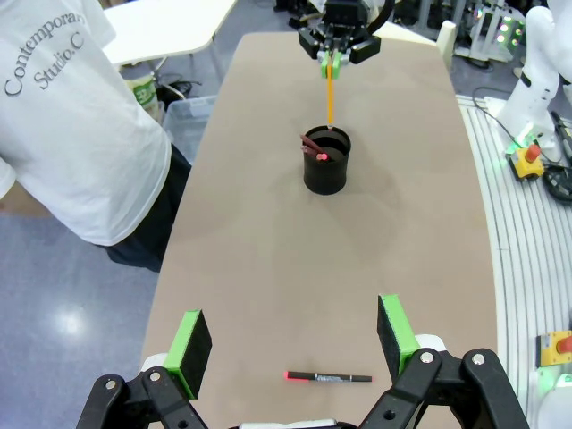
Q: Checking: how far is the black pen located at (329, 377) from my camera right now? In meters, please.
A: 0.443 meters
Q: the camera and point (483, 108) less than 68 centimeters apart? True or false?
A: False
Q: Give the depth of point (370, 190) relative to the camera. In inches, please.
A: 23.5 inches
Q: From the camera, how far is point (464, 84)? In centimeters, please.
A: 197.9 centimeters
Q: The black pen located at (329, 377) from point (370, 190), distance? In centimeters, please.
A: 34.1 centimeters
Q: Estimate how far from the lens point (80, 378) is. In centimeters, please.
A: 130.6 centimeters
